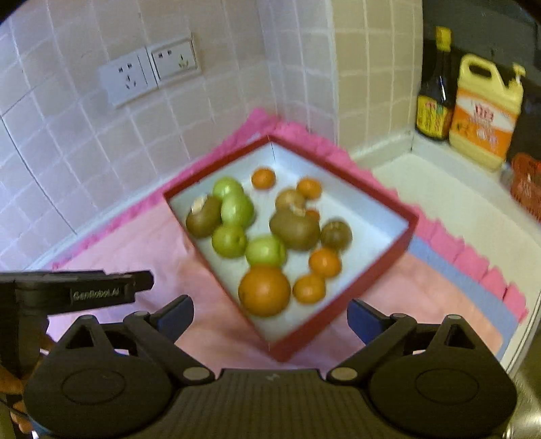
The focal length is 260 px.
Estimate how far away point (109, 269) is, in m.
0.39
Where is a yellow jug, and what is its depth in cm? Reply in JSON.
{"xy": [474, 119], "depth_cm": 34.3}
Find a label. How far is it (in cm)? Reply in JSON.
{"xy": [434, 118], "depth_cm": 41.8}
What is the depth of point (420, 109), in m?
0.44
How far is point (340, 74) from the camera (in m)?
0.32
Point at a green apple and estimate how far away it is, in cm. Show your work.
Location: (230, 241)
Edges: (211, 241), (247, 241)
Size in the image = 247 - 211 = 36 px
Real size ≈ 5.0 cm
Depth = focal length × real size / size in the image = 260 × 5.0 / 36 = 36.1 cm
